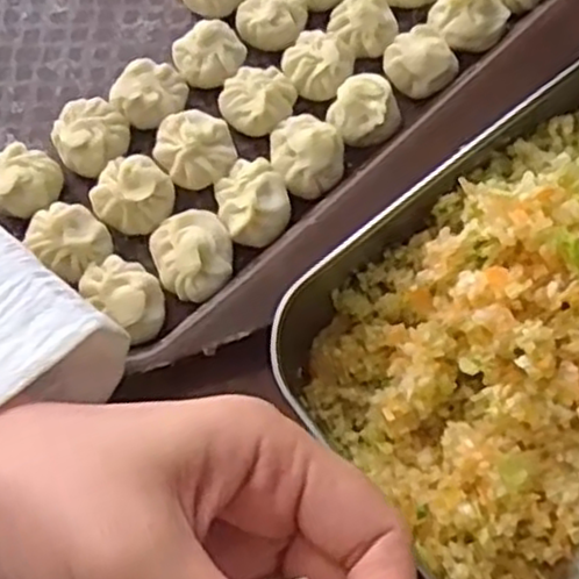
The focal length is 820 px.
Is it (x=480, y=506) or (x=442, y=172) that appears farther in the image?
(x=442, y=172)

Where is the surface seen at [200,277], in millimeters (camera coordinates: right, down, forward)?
(-32, -5, 293)

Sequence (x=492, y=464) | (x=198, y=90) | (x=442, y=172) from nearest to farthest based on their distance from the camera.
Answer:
(x=492, y=464)
(x=442, y=172)
(x=198, y=90)

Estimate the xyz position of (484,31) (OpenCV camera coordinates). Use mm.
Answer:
(79, -105, 324)

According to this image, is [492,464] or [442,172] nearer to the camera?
[492,464]

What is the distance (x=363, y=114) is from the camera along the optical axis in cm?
30.9

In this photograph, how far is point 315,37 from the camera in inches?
12.89

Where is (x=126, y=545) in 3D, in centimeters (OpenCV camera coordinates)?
(-3.7, 5.6, 19.0)

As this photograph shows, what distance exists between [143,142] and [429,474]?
163 millimetres

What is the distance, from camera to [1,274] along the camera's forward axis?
0.850 feet

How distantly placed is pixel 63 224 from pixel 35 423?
0.097m

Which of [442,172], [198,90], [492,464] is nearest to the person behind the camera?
[492,464]

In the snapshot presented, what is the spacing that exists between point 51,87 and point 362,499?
0.219 meters

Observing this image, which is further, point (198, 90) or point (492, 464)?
point (198, 90)

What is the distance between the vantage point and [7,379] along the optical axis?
22.6 centimetres

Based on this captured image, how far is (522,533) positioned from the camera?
254mm

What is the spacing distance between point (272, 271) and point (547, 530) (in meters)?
0.113

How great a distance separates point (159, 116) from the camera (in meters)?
0.319

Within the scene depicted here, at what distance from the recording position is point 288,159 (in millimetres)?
307

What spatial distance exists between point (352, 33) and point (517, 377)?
0.159 metres

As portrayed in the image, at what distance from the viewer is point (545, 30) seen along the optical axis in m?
0.308

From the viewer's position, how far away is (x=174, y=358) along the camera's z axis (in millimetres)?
279
